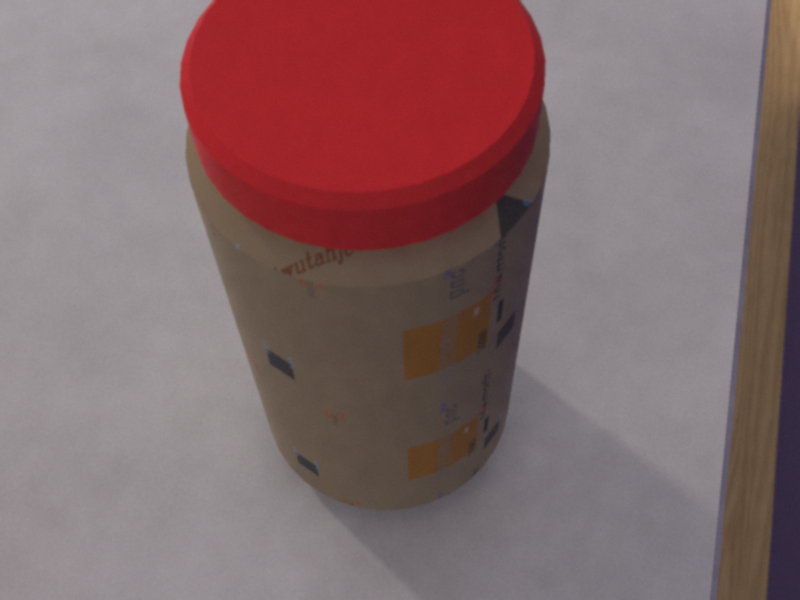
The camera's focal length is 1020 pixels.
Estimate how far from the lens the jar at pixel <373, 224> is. 15.9 cm.
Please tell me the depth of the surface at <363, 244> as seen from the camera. 16.4 cm.
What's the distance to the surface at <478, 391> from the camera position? 22.3 cm.
